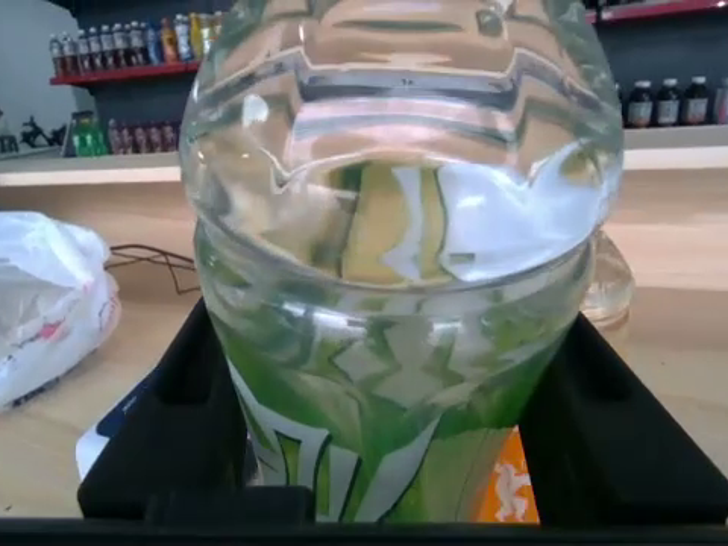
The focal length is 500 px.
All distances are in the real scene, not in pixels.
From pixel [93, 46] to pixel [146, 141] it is forty-three centimetres.
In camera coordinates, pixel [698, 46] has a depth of one hundred sixty-six centimetres.
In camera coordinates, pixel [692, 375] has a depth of forty-three centimetres.
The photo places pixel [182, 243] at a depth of seventy-eight centimetres.
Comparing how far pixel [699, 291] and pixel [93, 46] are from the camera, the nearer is pixel [699, 291].
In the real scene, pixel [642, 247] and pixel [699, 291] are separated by eight centimetres, point to point.
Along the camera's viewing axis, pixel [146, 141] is two hundred twenty-one centimetres out.
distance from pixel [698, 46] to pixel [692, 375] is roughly one hundred sixty-nine centimetres
